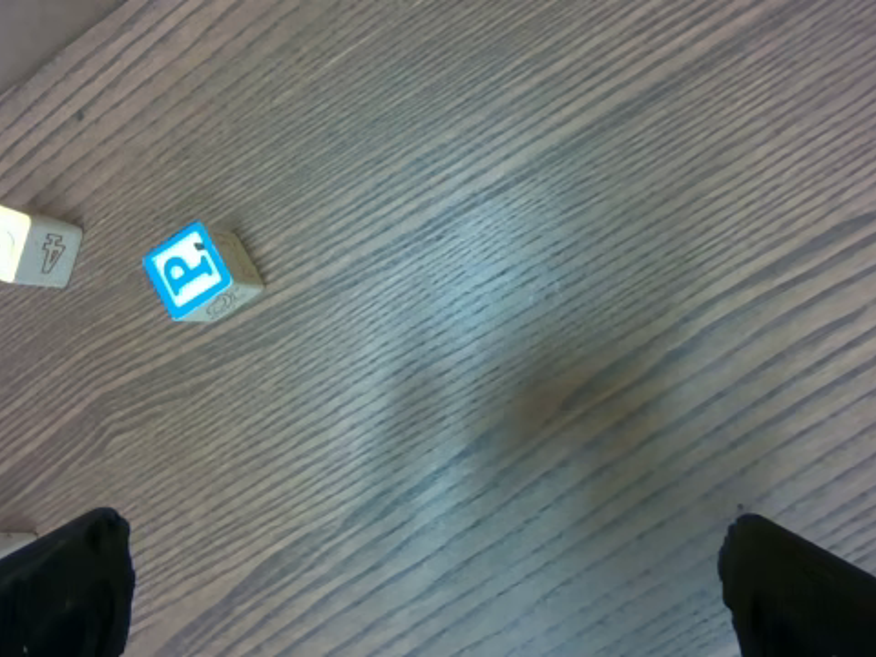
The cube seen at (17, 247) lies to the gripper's left.
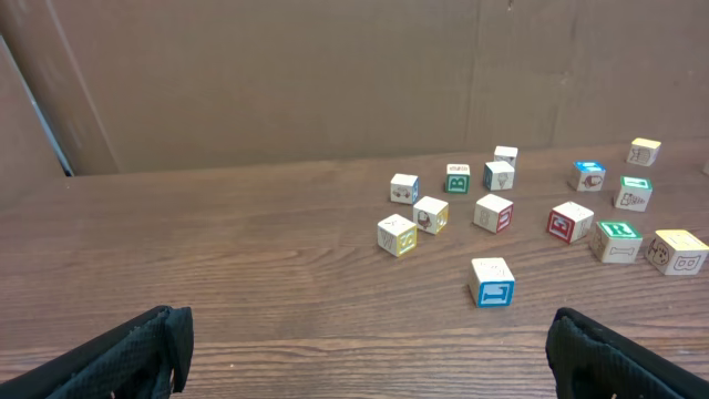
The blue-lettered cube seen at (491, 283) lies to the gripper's right.
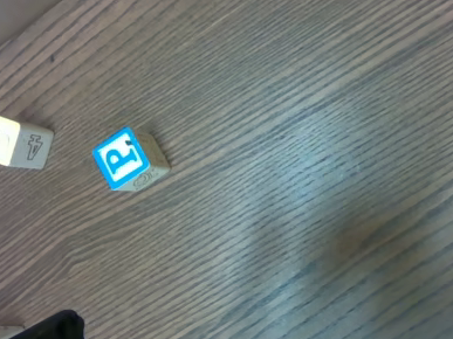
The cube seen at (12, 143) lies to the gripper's left.
